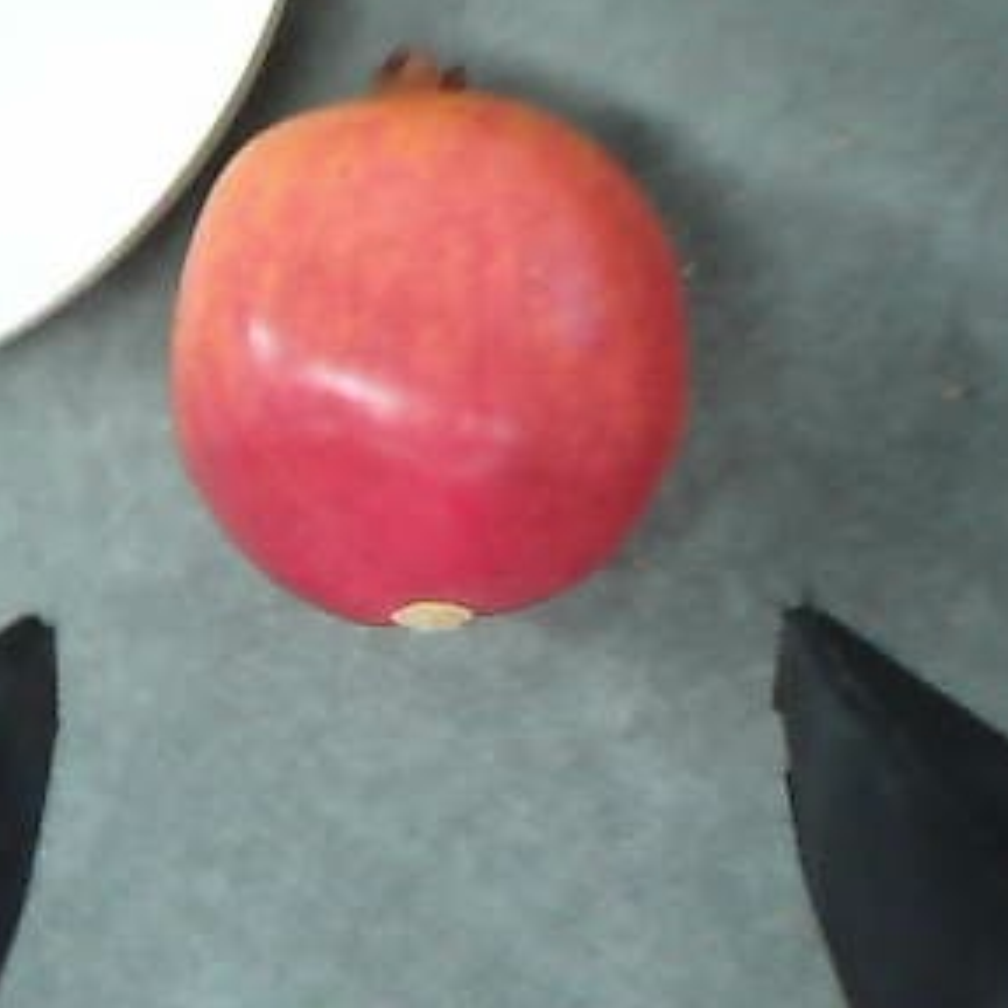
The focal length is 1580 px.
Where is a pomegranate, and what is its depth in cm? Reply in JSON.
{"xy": [432, 292], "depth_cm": 20.3}
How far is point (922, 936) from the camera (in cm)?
9.6
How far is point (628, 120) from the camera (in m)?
0.277
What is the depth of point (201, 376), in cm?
21.6
